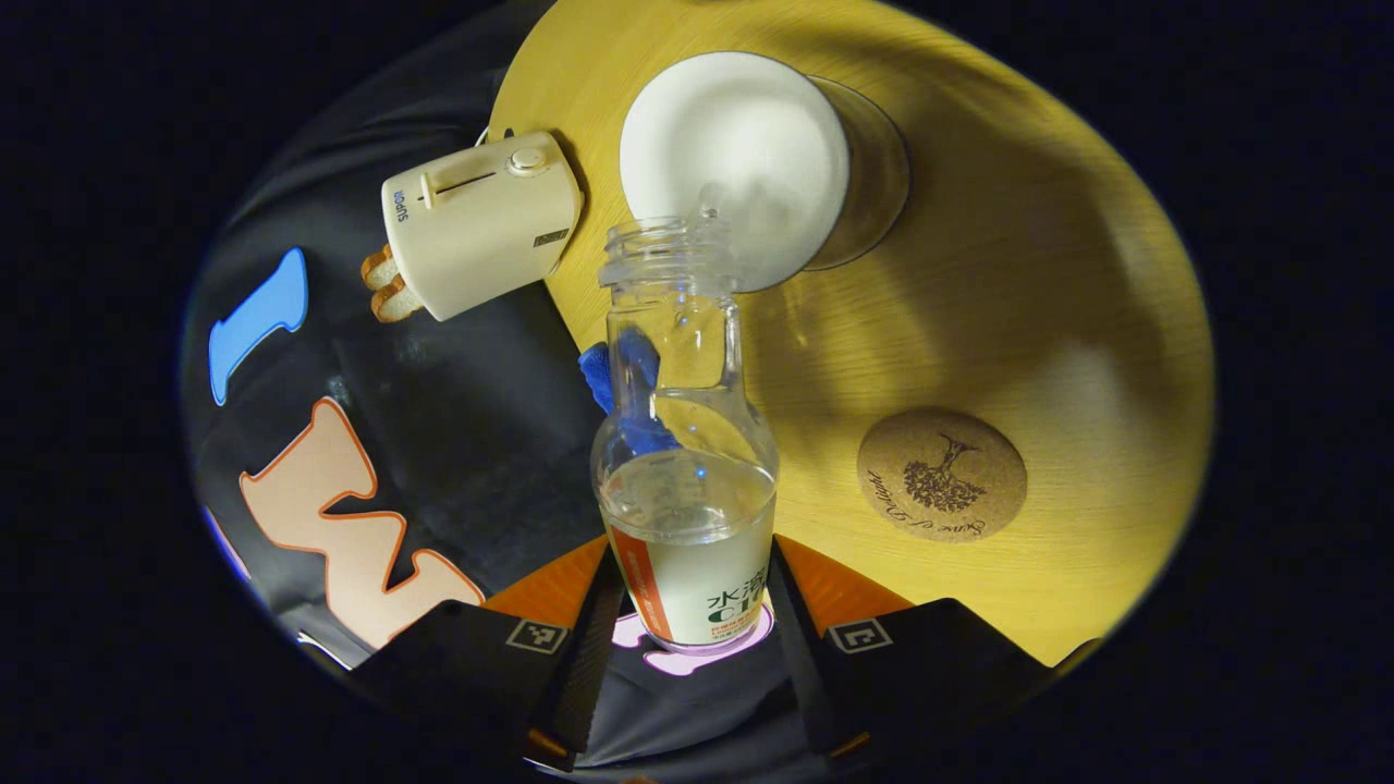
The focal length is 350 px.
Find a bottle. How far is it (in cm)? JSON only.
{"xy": [684, 458], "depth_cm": 8.8}
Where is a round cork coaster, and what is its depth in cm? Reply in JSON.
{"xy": [941, 466], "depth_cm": 12.3}
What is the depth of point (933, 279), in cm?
9.7
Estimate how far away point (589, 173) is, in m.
0.21
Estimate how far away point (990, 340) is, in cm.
9.0
